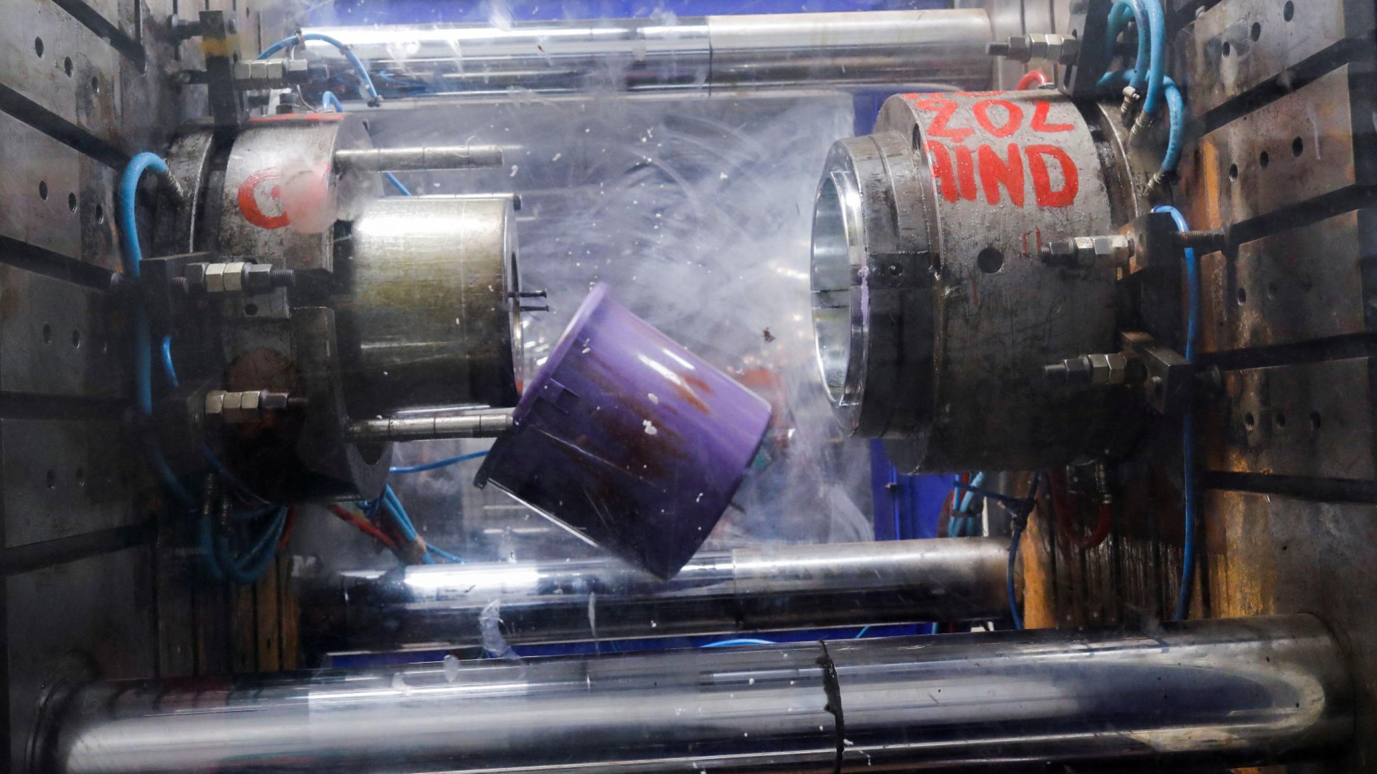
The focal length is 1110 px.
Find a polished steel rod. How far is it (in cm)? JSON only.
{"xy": [661, 603], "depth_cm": 124.1}
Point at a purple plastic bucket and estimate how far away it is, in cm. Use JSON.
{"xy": [628, 438], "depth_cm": 102.1}
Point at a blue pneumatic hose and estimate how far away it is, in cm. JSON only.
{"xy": [1190, 424], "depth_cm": 93.6}
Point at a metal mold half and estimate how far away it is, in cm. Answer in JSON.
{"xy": [964, 278], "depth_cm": 94.7}
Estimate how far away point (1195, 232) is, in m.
0.904
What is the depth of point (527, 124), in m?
1.483
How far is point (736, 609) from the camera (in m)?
1.254
